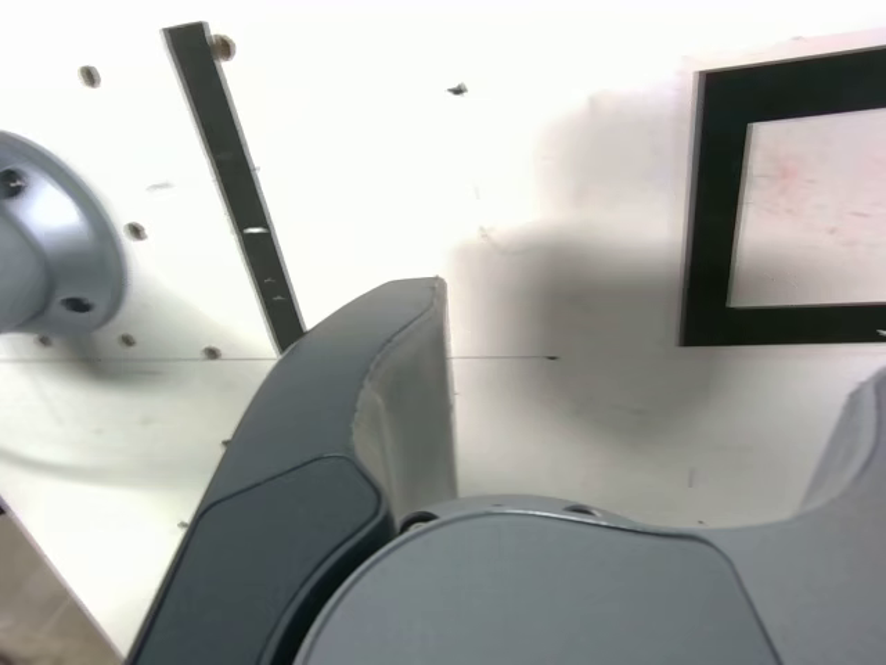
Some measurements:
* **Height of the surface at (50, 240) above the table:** 2 centimeters.
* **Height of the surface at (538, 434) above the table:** 0 centimeters.
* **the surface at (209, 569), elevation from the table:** 17 centimeters.
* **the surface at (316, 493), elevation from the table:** 16 centimeters.
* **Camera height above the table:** 21 centimeters.
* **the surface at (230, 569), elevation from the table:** 17 centimeters.
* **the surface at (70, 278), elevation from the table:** 2 centimeters.
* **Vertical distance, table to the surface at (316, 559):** 17 centimeters.
